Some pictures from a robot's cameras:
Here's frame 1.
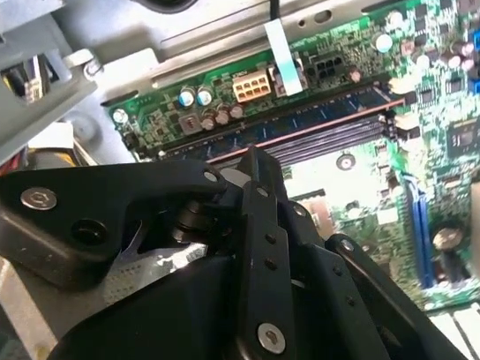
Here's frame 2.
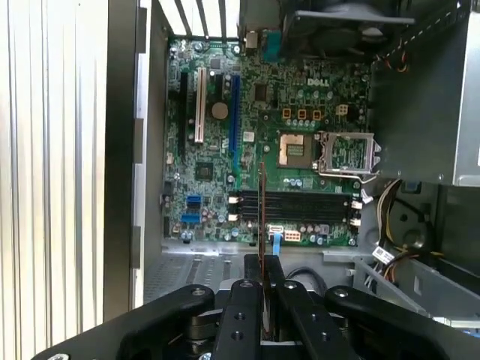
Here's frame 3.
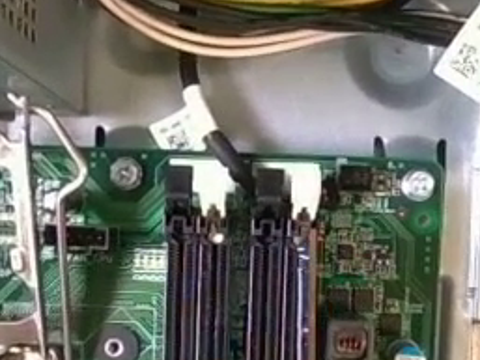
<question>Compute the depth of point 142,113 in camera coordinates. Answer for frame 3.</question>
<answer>19.6cm</answer>
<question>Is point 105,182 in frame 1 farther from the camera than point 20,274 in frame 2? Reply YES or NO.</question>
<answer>NO</answer>
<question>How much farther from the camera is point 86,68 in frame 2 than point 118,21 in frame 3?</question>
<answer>16.3cm</answer>
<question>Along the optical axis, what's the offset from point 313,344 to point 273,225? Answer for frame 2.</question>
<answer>29.6cm</answer>
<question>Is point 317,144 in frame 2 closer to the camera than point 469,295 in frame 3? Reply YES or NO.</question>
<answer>NO</answer>
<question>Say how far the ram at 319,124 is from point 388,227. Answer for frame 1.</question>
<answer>11.6cm</answer>
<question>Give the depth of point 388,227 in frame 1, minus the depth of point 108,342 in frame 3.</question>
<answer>6.2cm</answer>
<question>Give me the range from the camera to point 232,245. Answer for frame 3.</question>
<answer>17.2cm</answer>
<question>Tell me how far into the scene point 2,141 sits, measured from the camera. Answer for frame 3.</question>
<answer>16.0cm</answer>
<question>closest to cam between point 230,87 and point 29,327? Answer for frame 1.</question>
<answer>point 29,327</answer>
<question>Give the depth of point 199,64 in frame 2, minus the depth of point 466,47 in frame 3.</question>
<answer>19.2cm</answer>
